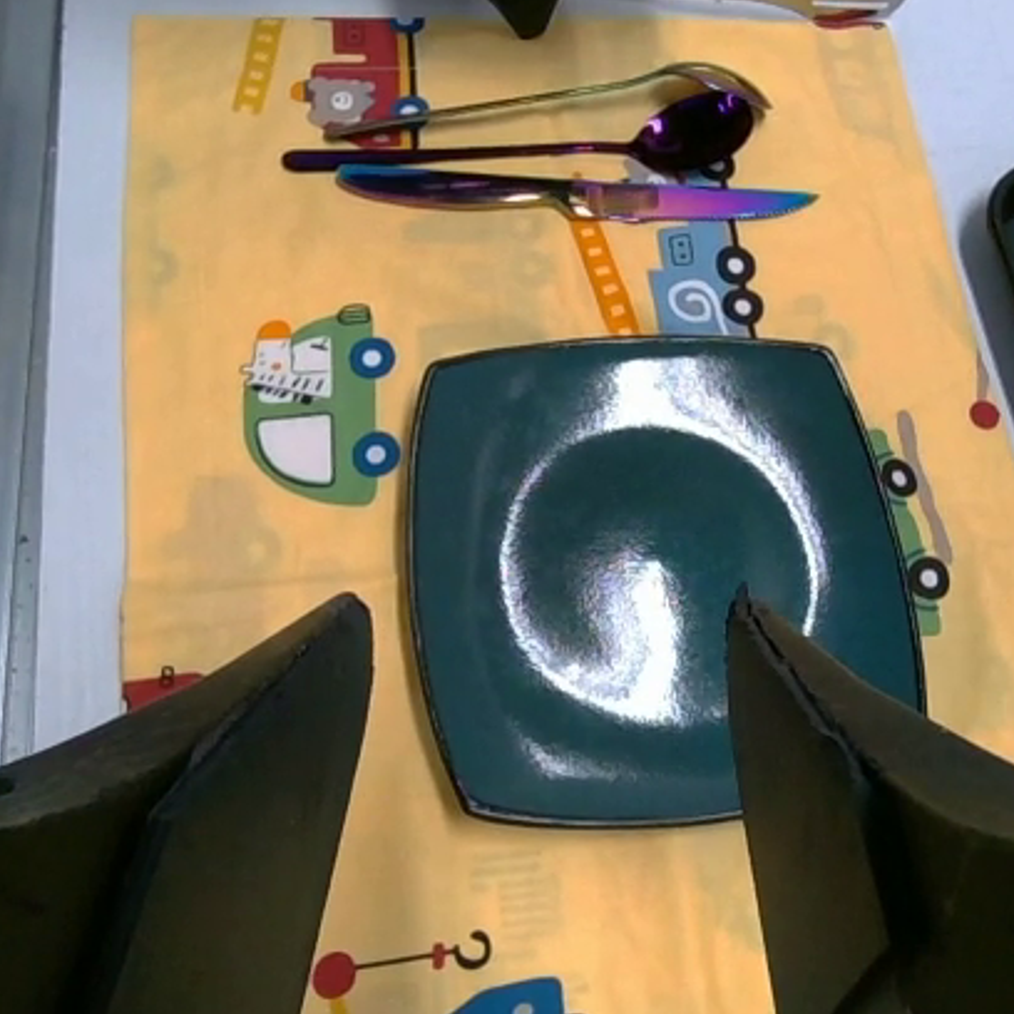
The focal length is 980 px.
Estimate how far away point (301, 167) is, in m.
0.42
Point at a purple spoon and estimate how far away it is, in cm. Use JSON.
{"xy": [707, 125], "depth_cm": 44.0}
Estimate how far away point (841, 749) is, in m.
0.09
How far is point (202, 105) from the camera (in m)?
0.43
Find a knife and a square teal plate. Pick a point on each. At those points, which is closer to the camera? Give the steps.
Knife: at (393, 185), depth ≈ 42.5 cm
Square teal plate: at (607, 485), depth ≈ 36.7 cm
Depths: 36.7 < 42.5
Closer: square teal plate
